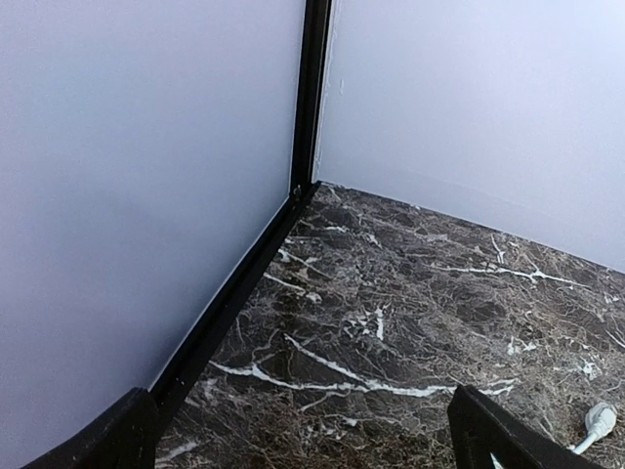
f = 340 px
sensor-to-point column 447, row 351 distance - 29.1 cm
sensor-to-point column 276, row 132 distance - 42.8 cm
sensor-to-point column 494, row 412 distance - 6.7 cm
sensor-to-point column 294, row 155 distance - 52.9 cm
sensor-to-point column 348, row 81 distance - 46.5 cm
sensor-to-point column 375, row 388 distance - 25.8 cm
point column 437, row 187 z distance from camera - 50.5 cm
distance from point column 276, row 132 to point column 375, row 388 - 32.9 cm
